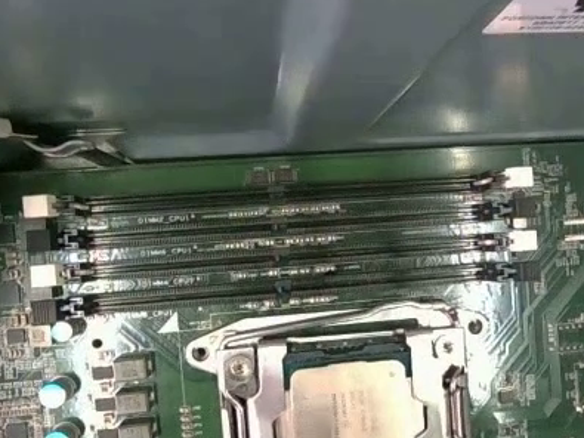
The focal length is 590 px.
From the look of it, the cpu cover at pixel 255,434 is 19 cm from the camera.
Along the camera's viewing axis, the spot at pixel 189,212 is 19 cm out.
The direct distance between the spot at pixel 482,419 and the cpu cover at pixel 255,434 works out to 8 cm.
The depth of the spot at pixel 485,114 is 17 cm.
Between the spot at pixel 482,419 and the spot at pixel 327,34, the one more in the foreground is the spot at pixel 327,34.
Along the camera's viewing axis, the spot at pixel 388,166 is 20 cm out.
From the lens, the spot at pixel 280,397 is about 19 cm away.
